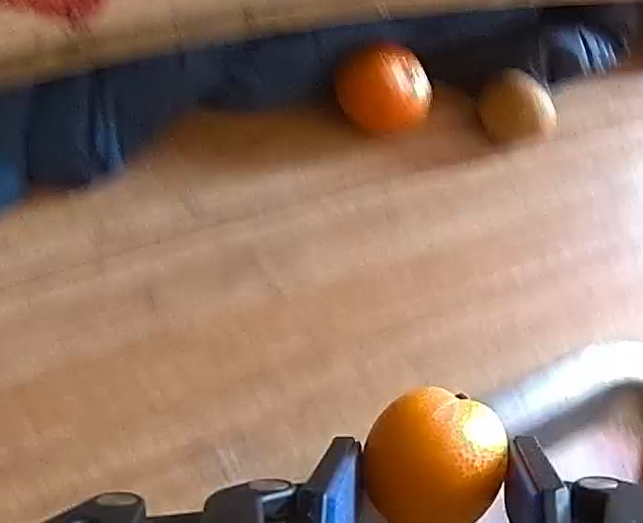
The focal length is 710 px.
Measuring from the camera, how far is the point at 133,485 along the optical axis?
0.180 m

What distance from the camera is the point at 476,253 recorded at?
239mm

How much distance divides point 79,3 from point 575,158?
19.9cm

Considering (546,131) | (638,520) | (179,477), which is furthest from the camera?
(546,131)

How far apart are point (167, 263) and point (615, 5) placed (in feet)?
0.716

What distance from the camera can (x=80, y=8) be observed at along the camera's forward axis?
0.178 m

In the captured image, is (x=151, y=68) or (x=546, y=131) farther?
(x=546, y=131)

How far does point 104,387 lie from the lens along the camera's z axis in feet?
0.635

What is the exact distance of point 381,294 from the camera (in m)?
0.224

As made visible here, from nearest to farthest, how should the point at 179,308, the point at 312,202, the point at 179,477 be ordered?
the point at 179,477 < the point at 179,308 < the point at 312,202

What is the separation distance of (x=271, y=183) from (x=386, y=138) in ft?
0.163

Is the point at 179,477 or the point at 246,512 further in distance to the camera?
the point at 179,477

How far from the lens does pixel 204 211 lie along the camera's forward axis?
0.756 feet

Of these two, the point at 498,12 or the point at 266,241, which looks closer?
the point at 266,241

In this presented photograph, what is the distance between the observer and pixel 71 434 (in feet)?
0.605

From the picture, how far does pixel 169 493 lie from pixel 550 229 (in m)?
0.163

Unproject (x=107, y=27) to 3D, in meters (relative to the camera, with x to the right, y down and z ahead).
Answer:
(-0.059, -0.063, 0.177)

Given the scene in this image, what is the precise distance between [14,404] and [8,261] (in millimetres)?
47

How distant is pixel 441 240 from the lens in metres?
0.239

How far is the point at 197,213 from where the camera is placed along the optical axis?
9.03 inches

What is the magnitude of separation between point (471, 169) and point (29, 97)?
16.0 cm

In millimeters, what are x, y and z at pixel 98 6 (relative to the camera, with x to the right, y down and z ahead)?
(-64, -70, 180)

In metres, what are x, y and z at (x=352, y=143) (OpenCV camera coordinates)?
(0.011, -0.043, 0.256)
